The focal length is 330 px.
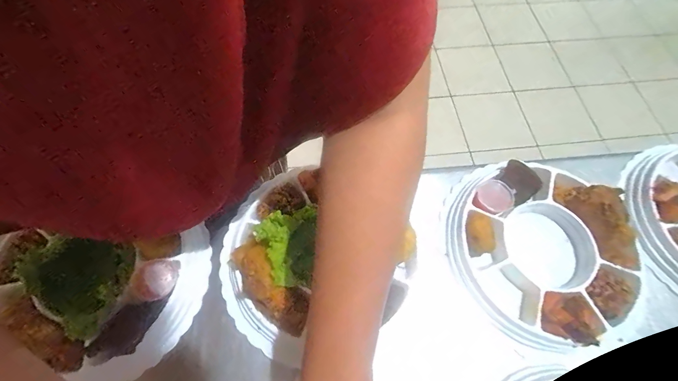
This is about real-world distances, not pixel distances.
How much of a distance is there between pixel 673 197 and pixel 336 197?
0.426 meters

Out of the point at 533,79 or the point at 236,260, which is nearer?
the point at 236,260

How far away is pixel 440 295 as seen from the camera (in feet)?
1.261

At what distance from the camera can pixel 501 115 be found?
1601mm

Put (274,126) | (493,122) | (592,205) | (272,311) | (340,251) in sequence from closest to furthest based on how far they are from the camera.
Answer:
(340,251)
(274,126)
(272,311)
(592,205)
(493,122)

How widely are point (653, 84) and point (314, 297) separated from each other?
87.64 inches

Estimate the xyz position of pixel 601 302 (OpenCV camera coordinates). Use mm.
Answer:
(274, 117, 347)

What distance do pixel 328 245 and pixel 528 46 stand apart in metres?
1.887

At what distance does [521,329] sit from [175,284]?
1.163 feet

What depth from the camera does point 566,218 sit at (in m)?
0.388

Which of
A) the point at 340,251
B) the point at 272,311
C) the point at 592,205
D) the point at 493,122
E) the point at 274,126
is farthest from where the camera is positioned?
the point at 493,122

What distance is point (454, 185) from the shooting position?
1.384 ft

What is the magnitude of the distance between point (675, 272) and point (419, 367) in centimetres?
31.0

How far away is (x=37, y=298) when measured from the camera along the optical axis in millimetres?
321

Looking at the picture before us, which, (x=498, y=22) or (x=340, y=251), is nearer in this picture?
(x=340, y=251)

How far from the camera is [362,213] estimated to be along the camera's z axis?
0.742 feet

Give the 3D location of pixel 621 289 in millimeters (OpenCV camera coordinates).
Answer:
(302, 106, 355)

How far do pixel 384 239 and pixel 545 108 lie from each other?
180.8cm

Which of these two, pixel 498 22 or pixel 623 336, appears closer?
pixel 623 336

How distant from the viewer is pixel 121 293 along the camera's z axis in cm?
32.5

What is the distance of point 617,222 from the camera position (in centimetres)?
36.0

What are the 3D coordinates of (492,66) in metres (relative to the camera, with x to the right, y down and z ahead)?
(0.778, -0.627, 1.686)

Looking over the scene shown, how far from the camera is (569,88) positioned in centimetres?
159.5
